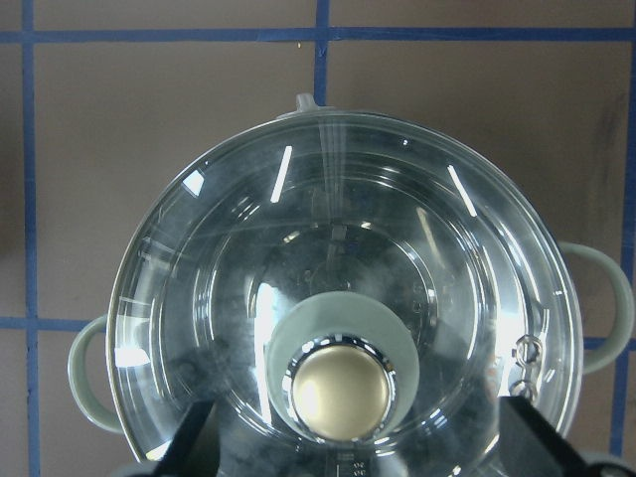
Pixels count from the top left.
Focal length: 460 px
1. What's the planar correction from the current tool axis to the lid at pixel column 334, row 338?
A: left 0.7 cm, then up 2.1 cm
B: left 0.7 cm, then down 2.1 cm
A
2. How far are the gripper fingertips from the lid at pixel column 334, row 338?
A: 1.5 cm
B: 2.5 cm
B
